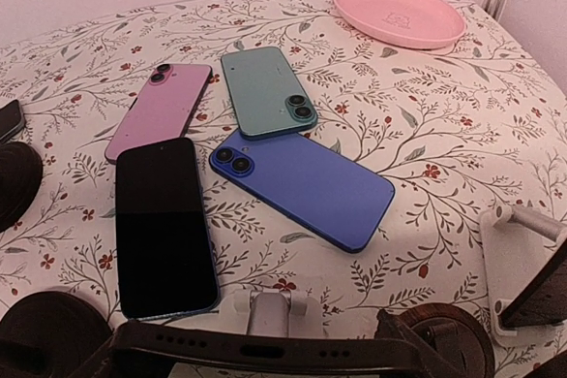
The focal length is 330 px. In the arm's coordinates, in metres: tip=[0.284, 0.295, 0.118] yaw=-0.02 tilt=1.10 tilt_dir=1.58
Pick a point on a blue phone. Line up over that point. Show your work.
Blue phone: pixel (322, 190)
Going straight down, the gripper lands at: (272, 362)
Error right in the image ~ 0.043 m
Error up in the image ~ 0.124 m
Image right, in the arm's axes = (cos(yaw), sin(yaw)) = (cos(-0.02), sin(-0.02)) = (1.000, -0.020)
Image up, in the arm's axes = (-sin(yaw), cos(yaw)) = (0.020, 1.000)
Move = error right * image right + error up * image up = 0.043 * (1.000, -0.020) + 0.124 * (0.020, 1.000) = (0.045, 0.123) m
New position = tip + move = (0.284, 0.295) + (0.045, 0.123) = (0.329, 0.418) m
Length of the move = sqrt(0.045**2 + 0.123**2) = 0.131 m
Already lined up (within 0.02 m)? 0.131 >= 0.02, so no
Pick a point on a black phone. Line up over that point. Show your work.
Black phone: pixel (165, 260)
Going straight down, the gripper lands at: (272, 362)
Error right in the image ~ -0.071 m
Error up in the image ~ 0.069 m
Image right, in the arm's axes = (cos(yaw), sin(yaw)) = (cos(-0.02), sin(-0.02)) = (1.000, -0.020)
Image up, in the arm's axes = (-sin(yaw), cos(yaw)) = (0.020, 1.000)
Move = error right * image right + error up * image up = -0.071 * (1.000, -0.020) + 0.069 * (0.020, 1.000) = (-0.070, 0.070) m
New position = tip + move = (0.284, 0.295) + (-0.070, 0.070) = (0.214, 0.365) m
Length of the move = sqrt((-0.070)**2 + 0.070**2) = 0.099 m
Already lined up (within 0.02 m)? 0.099 >= 0.02, so no
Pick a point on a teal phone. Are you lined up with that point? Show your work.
Teal phone: pixel (271, 103)
Going straight down, the gripper lands at: (272, 362)
Error right in the image ~ 0.007 m
Error up in the image ~ 0.217 m
Image right, in the arm's axes = (cos(yaw), sin(yaw)) = (cos(-0.02), sin(-0.02)) = (1.000, -0.020)
Image up, in the arm's axes = (-sin(yaw), cos(yaw)) = (0.020, 1.000)
Move = error right * image right + error up * image up = 0.007 * (1.000, -0.020) + 0.217 * (0.020, 1.000) = (0.011, 0.217) m
New position = tip + move = (0.284, 0.295) + (0.011, 0.217) = (0.295, 0.512) m
Length of the move = sqrt(0.011**2 + 0.217**2) = 0.217 m
Lined up (within 0.02 m)? 0.217 >= 0.02, so no
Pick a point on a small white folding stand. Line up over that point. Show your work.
Small white folding stand: pixel (514, 231)
Going straight down, the gripper lands at: (272, 362)
Error right in the image ~ 0.203 m
Error up in the image ~ 0.071 m
Image right, in the arm's axes = (cos(yaw), sin(yaw)) = (cos(-0.02), sin(-0.02)) = (1.000, -0.020)
Image up, in the arm's axes = (-sin(yaw), cos(yaw)) = (0.020, 1.000)
Move = error right * image right + error up * image up = 0.203 * (1.000, -0.020) + 0.071 * (0.020, 1.000) = (0.204, 0.067) m
New position = tip + move = (0.284, 0.295) + (0.204, 0.067) = (0.488, 0.362) m
Length of the move = sqrt(0.204**2 + 0.067**2) = 0.215 m
Already lined up (within 0.02 m)? 0.215 >= 0.02, so no
